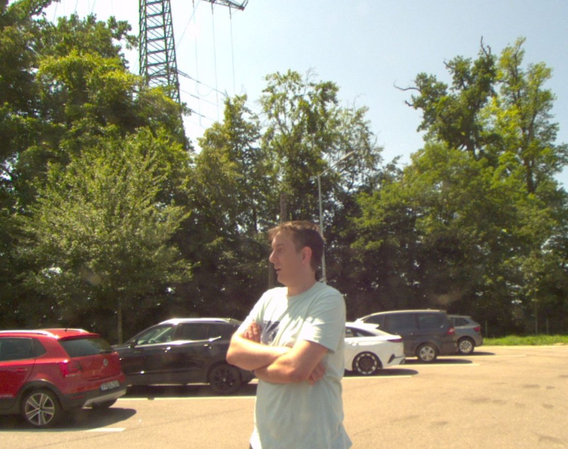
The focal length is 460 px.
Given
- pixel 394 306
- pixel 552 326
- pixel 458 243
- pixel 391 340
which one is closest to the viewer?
pixel 391 340

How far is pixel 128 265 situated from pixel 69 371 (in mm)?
9653

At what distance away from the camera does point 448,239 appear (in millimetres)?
29208

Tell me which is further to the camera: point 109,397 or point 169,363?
point 169,363

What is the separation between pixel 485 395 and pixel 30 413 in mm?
7979

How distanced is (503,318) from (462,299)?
4022 millimetres

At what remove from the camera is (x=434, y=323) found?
14041mm

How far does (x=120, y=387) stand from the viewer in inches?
307

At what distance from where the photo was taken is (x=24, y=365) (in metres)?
6.88

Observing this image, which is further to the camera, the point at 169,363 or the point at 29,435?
the point at 169,363

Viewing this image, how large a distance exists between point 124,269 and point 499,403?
12.6 m

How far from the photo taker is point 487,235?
87.4 ft

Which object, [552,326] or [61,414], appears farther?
[552,326]

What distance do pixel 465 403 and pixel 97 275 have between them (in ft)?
50.8

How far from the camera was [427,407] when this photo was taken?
24.9 feet

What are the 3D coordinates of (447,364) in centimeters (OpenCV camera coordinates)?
(547, 454, 1436)

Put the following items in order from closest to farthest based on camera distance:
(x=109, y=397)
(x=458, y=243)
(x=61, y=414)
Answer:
(x=61, y=414) → (x=109, y=397) → (x=458, y=243)

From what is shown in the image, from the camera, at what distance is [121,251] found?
16.4 m

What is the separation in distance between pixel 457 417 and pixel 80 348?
617 centimetres

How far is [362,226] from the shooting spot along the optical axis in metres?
26.8

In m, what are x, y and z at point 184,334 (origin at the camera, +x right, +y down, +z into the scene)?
(-2.07, 2.35, 9.81)

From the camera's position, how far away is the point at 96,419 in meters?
7.73

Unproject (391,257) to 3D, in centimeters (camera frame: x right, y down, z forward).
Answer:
(636, 191, 2660)
